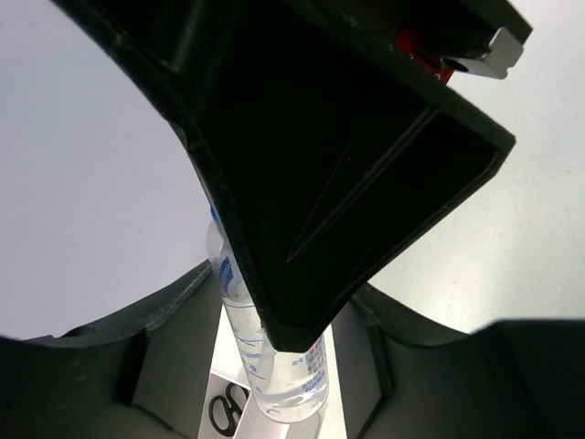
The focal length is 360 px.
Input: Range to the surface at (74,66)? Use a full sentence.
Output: The distance from the camera to the surface at (74,66) comes out to 17.8 in.
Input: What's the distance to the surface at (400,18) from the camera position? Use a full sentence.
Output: The range from the camera to the surface at (400,18) is 3.0 in.
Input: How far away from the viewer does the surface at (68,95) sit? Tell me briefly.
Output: The surface at (68,95) sits 17.7 in from the camera.
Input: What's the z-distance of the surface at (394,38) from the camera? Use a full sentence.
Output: The camera is separated from the surface at (394,38) by 3.0 in.
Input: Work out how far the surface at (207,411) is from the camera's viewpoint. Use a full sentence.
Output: Seen from the camera, the surface at (207,411) lies at a depth of 16.4 in.
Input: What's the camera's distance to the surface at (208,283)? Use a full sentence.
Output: The estimated depth of the surface at (208,283) from the camera is 5.0 in.
